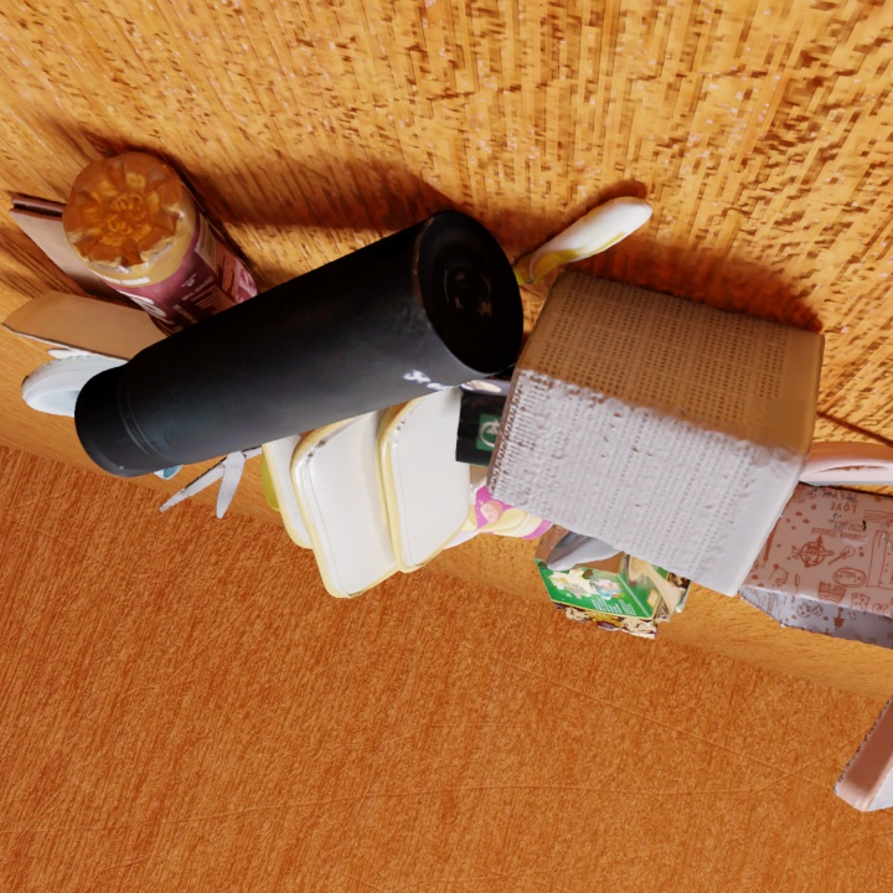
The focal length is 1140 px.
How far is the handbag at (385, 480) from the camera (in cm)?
68.1
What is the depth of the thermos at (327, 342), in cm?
53.5
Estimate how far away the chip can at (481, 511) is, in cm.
79.4
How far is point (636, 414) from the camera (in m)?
0.434
